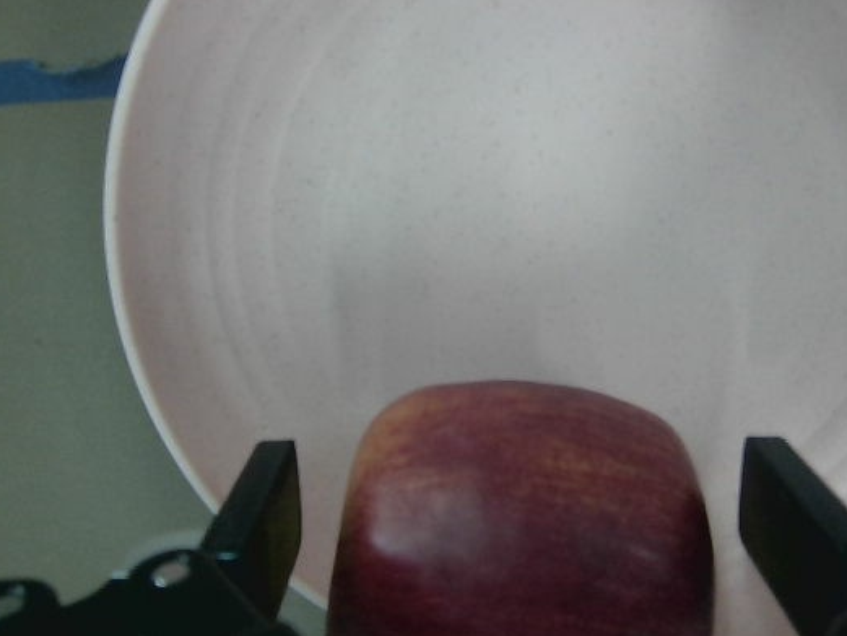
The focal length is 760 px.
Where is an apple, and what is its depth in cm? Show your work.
Position in the image: (524, 519)
Edge pixels: (342, 526), (708, 526)
Span in pixels = 708 - 342 = 366 px
Actual span: about 5.9 cm
Distance from the camera = focal length * actual span / span in pixels = 760 * 5.9 / 366 = 12.3 cm
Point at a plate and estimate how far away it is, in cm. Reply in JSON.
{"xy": [629, 145], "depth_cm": 16.0}
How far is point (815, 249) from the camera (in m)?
0.167
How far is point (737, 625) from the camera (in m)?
0.170
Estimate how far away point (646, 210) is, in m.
0.165
